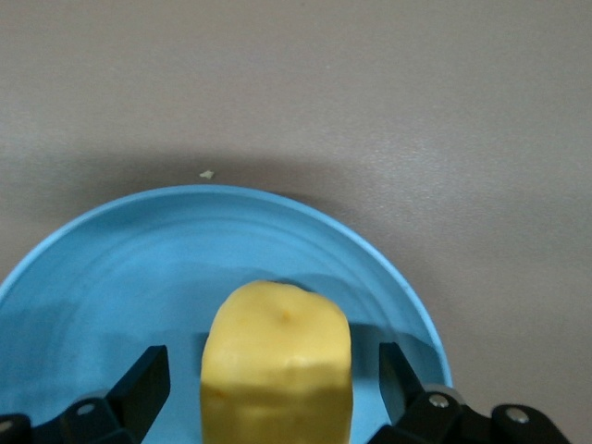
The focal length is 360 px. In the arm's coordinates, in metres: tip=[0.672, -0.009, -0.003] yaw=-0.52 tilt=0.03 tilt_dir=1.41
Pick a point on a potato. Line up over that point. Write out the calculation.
Potato: pixel (276, 369)
Where the gripper would land: (274, 353)
Offset right in the image ≈ 0.003 m
Offset up in the image ≈ 0.010 m (as if seen from straight overhead; perspective puts the point's pixel below the landing spot)
Image right, in the arm's axes = (cos(yaw), sin(yaw)) = (cos(-0.52), sin(-0.52)) = (0.868, -0.497)
Image up, in the arm's axes = (-sin(yaw), cos(yaw)) = (0.497, 0.868)
Move = offset right · image right + offset up · image up = 0.003 · (0.868, -0.497) + 0.010 · (0.497, 0.868) = (0.008, 0.007) m
New position = tip + move = (0.672, -0.009) + (0.008, 0.007) = (0.680, -0.002) m
Length of the move = √(0.008² + 0.007²) = 0.011 m
Lined up already (within 0.02 m)? 0.011 < 0.02, so yes
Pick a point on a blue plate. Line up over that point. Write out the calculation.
Blue plate: pixel (119, 277)
Where the gripper would land: (274, 353)
Offset right in the image ≈ -0.067 m
Offset up in the image ≈ 0.038 m
Image right, in the arm's axes = (cos(yaw), sin(yaw)) = (cos(-0.52), sin(-0.52)) = (0.868, -0.497)
Image up, in the arm's axes = (-sin(yaw), cos(yaw)) = (0.497, 0.868)
Move = offset right · image right + offset up · image up = -0.067 · (0.868, -0.497) + 0.038 · (0.497, 0.868) = (-0.039, 0.066) m
New position = tip + move = (0.672, -0.009) + (-0.039, 0.066) = (0.633, 0.057) m
Length of the move = √((-0.039)² + 0.066²) = 0.077 m
Lined up already (within 0.02 m)? 0.077 ≥ 0.02, so no
